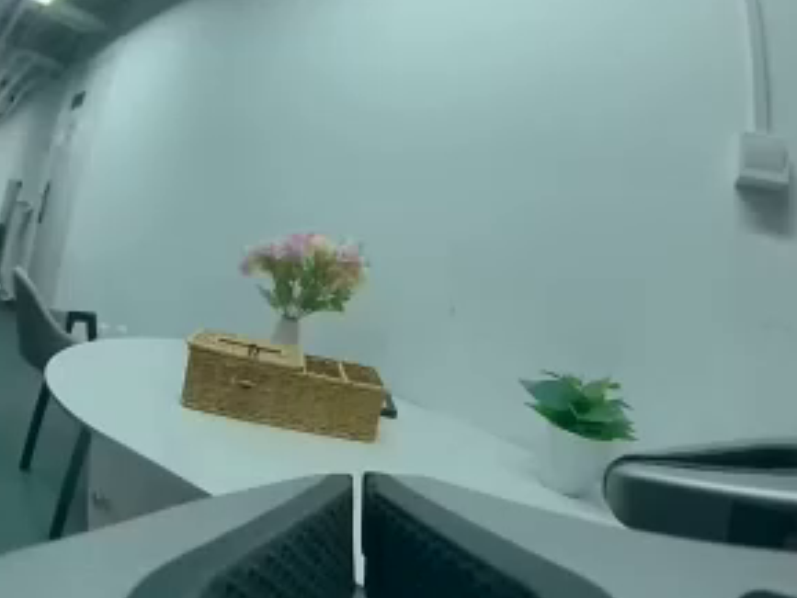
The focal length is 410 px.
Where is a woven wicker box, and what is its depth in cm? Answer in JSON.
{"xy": [244, 378], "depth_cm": 60.3}
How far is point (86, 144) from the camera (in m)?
2.514
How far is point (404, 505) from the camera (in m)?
0.088
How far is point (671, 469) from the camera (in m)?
0.126
